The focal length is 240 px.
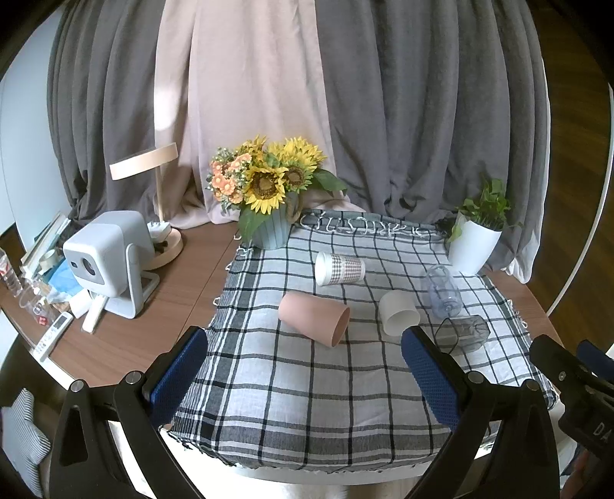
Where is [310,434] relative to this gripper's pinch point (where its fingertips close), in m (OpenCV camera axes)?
(0.009, 0.195, 0.120)

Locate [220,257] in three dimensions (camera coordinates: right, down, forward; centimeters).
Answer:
(-21.2, -0.8, 57.3)

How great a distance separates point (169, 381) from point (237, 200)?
1.340 feet

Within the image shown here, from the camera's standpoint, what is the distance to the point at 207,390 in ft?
0.961

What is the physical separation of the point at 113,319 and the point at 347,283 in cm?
52.5

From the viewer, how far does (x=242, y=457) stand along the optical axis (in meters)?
0.222

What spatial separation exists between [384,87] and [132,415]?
672mm

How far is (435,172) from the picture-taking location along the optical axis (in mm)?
530

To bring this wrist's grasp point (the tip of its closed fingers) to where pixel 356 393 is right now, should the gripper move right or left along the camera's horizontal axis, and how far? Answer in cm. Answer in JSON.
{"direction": "right", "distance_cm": 7.7}

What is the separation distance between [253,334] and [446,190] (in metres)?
0.680

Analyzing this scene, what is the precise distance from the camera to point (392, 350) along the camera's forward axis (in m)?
0.364

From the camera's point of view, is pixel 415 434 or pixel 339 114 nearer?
pixel 415 434

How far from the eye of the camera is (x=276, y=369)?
0.334 meters

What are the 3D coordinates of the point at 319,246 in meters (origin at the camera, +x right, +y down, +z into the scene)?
(0.040, -0.038, 0.622)

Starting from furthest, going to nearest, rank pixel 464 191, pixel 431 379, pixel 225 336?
pixel 464 191 → pixel 225 336 → pixel 431 379

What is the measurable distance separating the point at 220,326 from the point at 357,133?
0.550 meters

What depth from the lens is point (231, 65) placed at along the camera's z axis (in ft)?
1.359

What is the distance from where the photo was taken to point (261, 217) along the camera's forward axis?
0.451 meters

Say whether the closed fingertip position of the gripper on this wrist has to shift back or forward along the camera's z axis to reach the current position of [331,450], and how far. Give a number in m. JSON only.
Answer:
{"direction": "forward", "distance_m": 0.101}

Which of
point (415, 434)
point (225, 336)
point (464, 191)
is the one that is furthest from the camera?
point (464, 191)

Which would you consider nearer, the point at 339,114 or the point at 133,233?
the point at 133,233

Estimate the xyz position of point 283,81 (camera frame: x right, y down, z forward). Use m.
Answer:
(-0.053, -0.444, 0.461)

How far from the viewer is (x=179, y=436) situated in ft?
0.738

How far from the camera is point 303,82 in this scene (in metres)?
0.450

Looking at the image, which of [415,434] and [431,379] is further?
[415,434]

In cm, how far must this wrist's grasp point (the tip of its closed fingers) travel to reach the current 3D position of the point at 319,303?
23.4

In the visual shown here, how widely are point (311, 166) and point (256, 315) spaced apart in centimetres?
32.7
